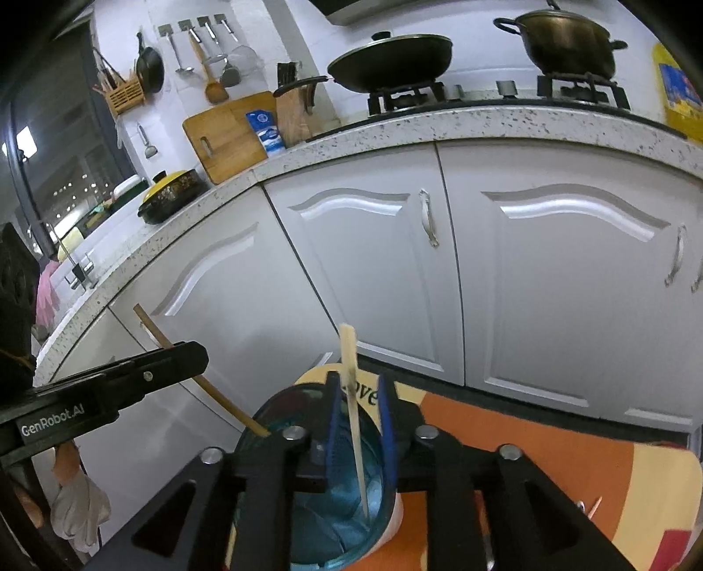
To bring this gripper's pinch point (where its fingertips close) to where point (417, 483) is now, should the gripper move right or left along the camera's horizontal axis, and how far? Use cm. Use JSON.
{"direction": "right", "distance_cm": 1.8}

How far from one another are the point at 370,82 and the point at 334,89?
52.6 cm

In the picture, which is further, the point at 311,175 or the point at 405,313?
the point at 405,313

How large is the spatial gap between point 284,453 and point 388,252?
51.8 cm

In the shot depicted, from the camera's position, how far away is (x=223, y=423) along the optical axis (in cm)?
63.9

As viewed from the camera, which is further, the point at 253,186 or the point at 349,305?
the point at 349,305

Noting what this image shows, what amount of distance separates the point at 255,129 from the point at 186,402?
0.89 meters

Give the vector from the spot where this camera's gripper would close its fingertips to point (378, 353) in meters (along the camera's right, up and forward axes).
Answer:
(0.080, -0.100, 0.749)

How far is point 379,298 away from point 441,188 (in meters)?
0.35

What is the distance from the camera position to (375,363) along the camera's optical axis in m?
0.95

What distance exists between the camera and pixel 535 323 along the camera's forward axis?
44.7 centimetres

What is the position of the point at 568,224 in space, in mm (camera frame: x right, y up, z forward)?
(314, 129, 289)

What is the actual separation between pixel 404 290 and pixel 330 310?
33.0cm

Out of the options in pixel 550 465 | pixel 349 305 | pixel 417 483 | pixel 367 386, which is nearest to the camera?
pixel 417 483

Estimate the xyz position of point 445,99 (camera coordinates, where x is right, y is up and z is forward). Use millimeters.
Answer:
(219, 506, 471)

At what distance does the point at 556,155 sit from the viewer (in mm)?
234

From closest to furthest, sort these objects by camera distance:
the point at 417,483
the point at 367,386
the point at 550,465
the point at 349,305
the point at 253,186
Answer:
the point at 417,483 → the point at 550,465 → the point at 367,386 → the point at 253,186 → the point at 349,305

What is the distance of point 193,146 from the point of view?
25.35 inches

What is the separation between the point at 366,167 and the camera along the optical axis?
0.43 m

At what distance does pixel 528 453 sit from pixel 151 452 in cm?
75.5

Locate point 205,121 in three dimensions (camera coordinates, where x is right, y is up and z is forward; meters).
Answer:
(-0.496, 0.641, 0.637)

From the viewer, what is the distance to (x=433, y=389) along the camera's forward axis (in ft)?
2.61

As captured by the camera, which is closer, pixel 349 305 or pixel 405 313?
pixel 405 313

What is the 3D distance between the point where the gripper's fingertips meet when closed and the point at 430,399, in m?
0.19

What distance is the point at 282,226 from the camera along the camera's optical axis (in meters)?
0.69

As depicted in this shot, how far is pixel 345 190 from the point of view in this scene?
1.615 ft

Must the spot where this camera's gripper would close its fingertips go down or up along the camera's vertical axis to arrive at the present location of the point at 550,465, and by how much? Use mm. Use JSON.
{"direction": "down", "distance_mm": 109}
